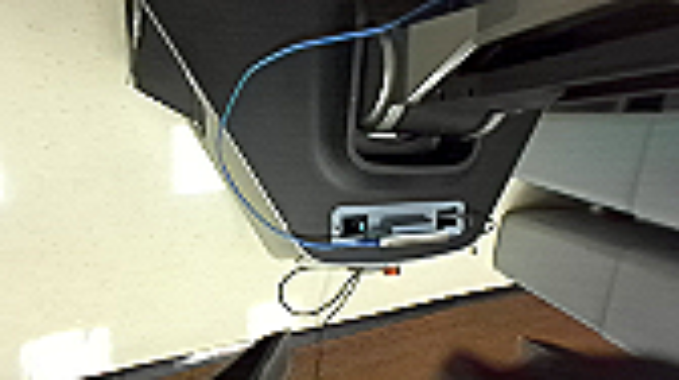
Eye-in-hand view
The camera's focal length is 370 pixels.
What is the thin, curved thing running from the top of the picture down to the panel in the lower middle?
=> A blue cable
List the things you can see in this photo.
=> A dark grey machine with a panel of ports, a blue cable, a thin black looped cord, a shiny cream floor, a brown surface and some grey rounded shapes.
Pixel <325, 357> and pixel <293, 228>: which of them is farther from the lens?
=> Pixel <325, 357>
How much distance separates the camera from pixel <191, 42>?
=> 15.1 inches
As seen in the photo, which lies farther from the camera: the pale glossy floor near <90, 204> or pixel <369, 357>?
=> Pixel <369, 357>
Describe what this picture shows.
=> A blue cable curves across a dark grey piece of equipment to a small panel of ports, with a shiny pale floor on the left and grey rounded shapes on the right.
